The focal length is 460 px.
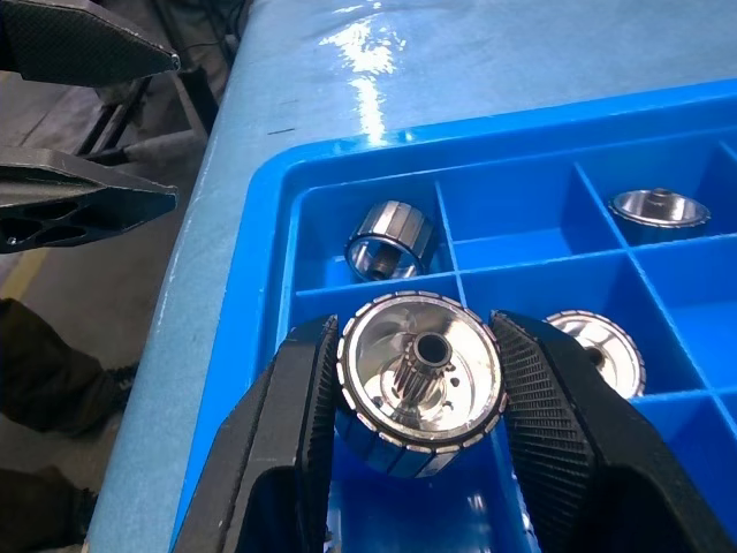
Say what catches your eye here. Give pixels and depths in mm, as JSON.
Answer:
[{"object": "roller", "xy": [390, 241], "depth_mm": 169}]

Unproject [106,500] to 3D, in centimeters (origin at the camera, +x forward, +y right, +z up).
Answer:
(15.7, -9.0, -7.8)

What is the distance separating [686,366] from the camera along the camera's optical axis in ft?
0.399

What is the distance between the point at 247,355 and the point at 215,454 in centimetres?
6.0

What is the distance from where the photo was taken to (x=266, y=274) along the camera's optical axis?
14.0cm

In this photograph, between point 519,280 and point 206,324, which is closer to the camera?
point 519,280

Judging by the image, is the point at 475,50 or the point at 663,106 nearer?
the point at 663,106

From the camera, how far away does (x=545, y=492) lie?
2.87 inches

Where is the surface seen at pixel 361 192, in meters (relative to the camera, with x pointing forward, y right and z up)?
(0.182, -0.002, 0.033)

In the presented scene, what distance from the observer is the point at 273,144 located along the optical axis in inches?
11.99

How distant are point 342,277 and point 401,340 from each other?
0.108 meters

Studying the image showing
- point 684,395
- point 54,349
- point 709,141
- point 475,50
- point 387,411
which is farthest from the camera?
point 54,349

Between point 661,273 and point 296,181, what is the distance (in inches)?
5.25

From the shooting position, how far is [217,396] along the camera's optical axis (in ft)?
0.377

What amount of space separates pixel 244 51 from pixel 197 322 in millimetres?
335

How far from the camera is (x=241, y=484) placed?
0.057m

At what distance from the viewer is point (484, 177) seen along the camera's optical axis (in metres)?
0.181

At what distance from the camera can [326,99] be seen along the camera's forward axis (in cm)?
33.6
